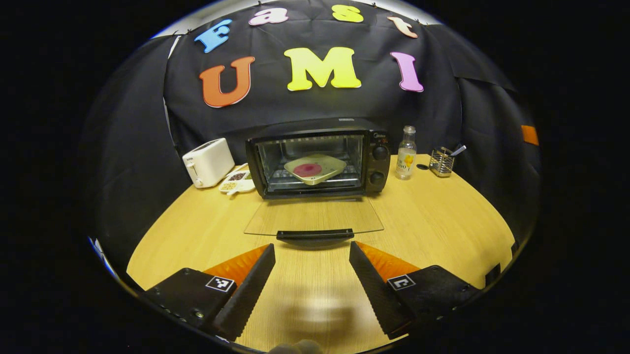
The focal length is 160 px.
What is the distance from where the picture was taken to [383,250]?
0.23 metres

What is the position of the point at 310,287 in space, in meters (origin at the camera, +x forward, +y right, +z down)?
(0.188, -0.004, 0.187)

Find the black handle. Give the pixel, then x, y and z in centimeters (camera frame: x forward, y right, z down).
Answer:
(315,235), at (24.1, 0.3, 10.2)

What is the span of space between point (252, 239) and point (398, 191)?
38.7 cm

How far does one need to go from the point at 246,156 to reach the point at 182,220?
0.31m

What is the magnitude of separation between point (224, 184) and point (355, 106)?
632 millimetres

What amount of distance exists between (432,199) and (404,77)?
2.165 ft

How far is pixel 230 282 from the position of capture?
0.211ft

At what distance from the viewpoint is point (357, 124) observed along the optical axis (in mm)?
355

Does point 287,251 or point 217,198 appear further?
point 217,198

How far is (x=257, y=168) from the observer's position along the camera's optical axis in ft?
1.18

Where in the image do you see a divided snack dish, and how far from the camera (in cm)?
(236, 181), 49.1 cm

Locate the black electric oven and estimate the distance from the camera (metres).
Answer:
(317, 155), 0.471 metres

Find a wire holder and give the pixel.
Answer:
(441, 162)

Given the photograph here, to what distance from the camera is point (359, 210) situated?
0.34m

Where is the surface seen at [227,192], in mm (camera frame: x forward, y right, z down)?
(462, -281, 47)

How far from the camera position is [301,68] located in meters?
0.52

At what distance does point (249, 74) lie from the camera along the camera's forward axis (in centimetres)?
51.7

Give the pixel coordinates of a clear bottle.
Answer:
(405, 160)

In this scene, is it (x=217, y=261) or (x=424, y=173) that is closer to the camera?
(x=217, y=261)

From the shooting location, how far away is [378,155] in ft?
1.02

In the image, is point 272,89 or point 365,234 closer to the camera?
point 365,234

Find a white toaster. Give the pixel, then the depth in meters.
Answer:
(207, 162), 0.457 meters
